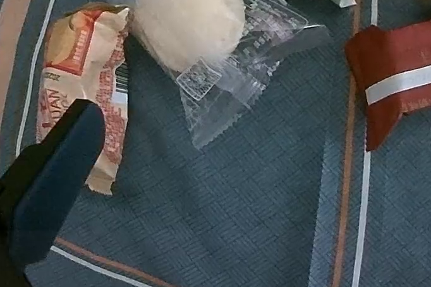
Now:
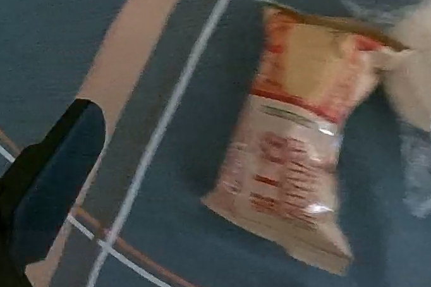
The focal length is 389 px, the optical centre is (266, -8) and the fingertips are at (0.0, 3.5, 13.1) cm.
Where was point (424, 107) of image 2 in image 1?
[164, 48]
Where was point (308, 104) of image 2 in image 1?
[56, 64]
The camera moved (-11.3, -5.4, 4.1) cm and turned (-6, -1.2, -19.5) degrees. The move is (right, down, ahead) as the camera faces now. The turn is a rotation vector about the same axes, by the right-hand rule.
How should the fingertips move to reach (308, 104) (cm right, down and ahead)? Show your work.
Same point in image 1: (56, 64)
Lens distortion: too large to triangulate
Depth by eye ≈ 12.4 cm
Right of the camera = (x − centre x) × depth / focal length = (308 − 266) × 12.4 / 389 = 1.3 cm
Down from the camera = (y − centre y) × depth / focal length = (104 − (-8)) × 12.4 / 389 = 3.6 cm
From the fingertips = (right, down, depth) − fingertips = (1.3, 3.6, 12.4) − (0.0, 3.5, 13.1) = (1.3, 0.1, -0.7) cm
Is that point where the fingertips would close? yes
